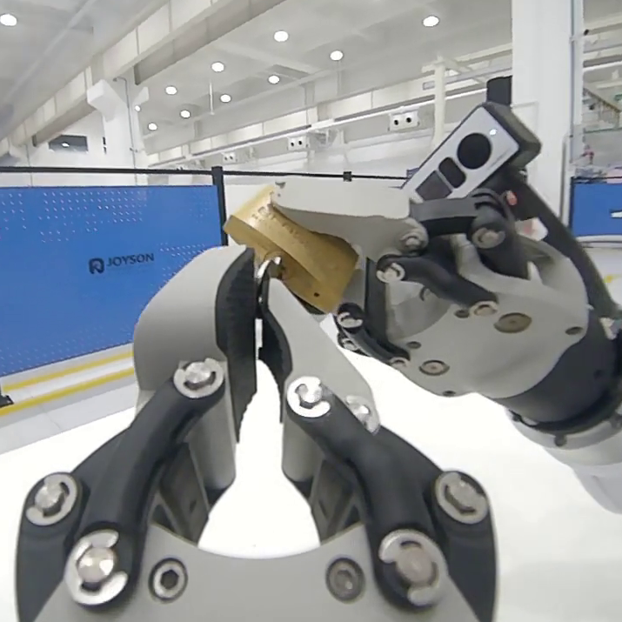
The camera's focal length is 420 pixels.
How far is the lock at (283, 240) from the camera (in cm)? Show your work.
True size: about 4.6 cm
Endpoints: (239, 208), (345, 287)
Apparent size = sqrt((345 - 239)^2 + (287 - 208)^2) = 132 px
Distance = focal length * true size / apparent size = 420 * 4.6 / 132 = 14.6 cm
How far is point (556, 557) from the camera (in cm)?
32.1
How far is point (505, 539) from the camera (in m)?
0.34
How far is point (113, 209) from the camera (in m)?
2.24
